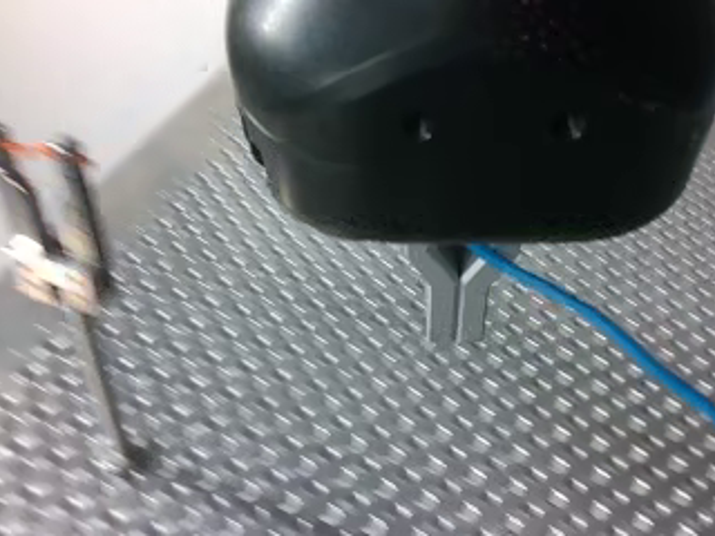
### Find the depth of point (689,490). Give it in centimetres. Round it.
33 centimetres

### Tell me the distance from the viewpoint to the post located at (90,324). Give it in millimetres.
268 millimetres

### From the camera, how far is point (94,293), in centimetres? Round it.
25 centimetres

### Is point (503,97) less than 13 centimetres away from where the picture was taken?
yep

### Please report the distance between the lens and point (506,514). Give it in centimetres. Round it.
31 centimetres

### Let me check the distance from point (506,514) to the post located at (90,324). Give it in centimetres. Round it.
20 centimetres

